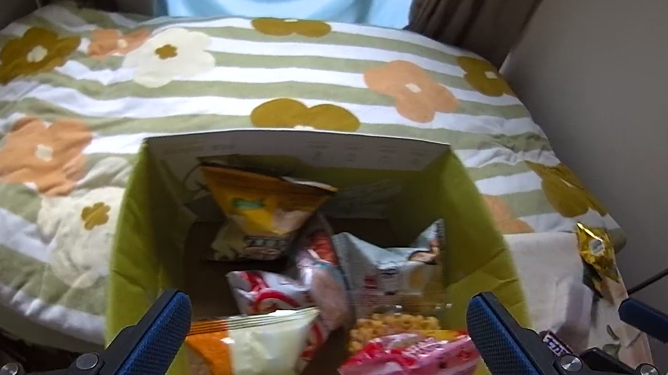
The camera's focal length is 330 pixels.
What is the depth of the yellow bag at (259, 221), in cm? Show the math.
Actual size: about 7.4 cm
Endpoints: (252, 259), (268, 175)
Size in pixels = sqrt((268 - 252)^2 + (259 - 175)^2) = 86 px
Depth = focal length * actual size / size in pixels = 330 * 7.4 / 86 = 28.4 cm
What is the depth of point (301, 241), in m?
0.292
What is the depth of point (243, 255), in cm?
28.1
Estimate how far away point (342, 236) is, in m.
0.295
